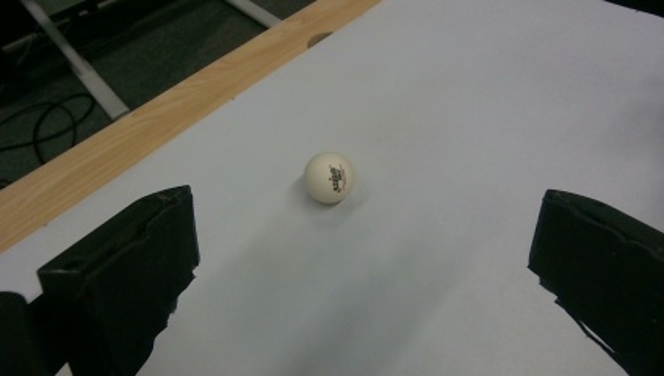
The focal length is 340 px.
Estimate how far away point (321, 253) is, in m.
0.256
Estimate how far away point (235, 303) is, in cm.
23.9
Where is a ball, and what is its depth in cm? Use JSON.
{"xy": [329, 179], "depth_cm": 25.1}
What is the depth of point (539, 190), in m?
0.274
